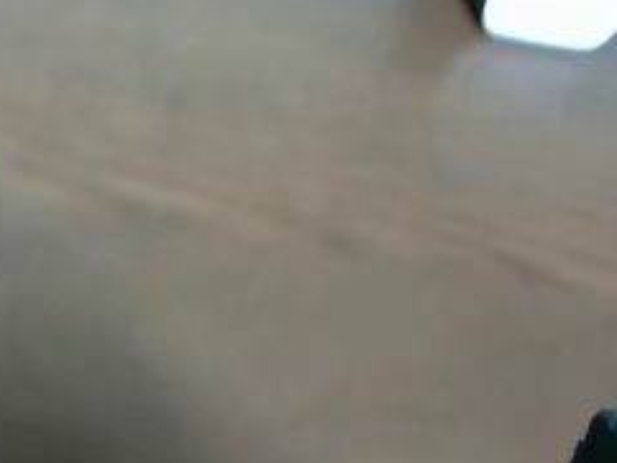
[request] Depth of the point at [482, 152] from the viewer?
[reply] 0.432 metres
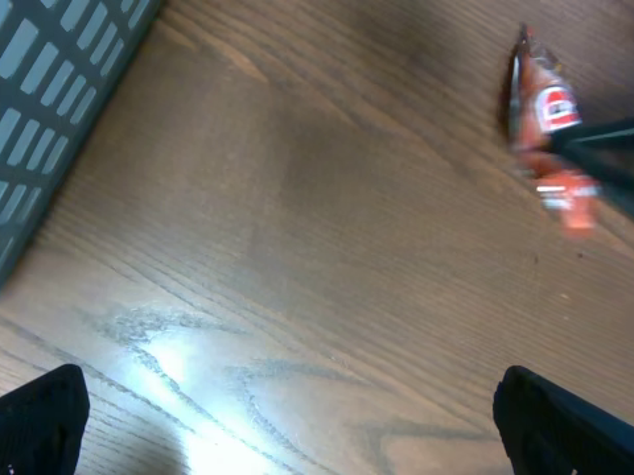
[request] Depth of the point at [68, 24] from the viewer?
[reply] 0.202 metres
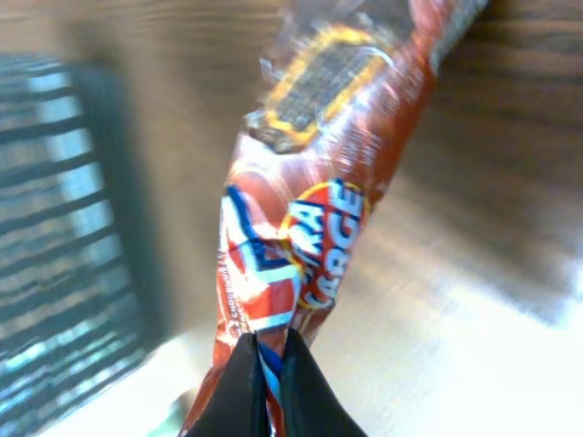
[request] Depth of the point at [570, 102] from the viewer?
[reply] 0.082 metres
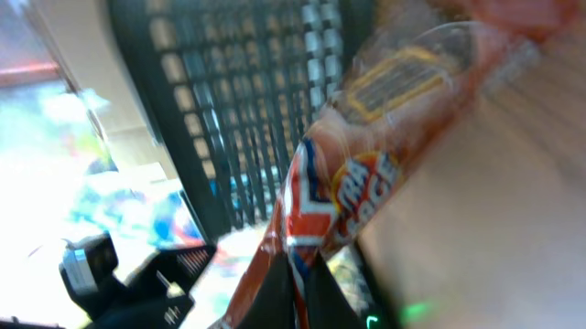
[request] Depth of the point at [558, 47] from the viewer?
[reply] 0.148 metres
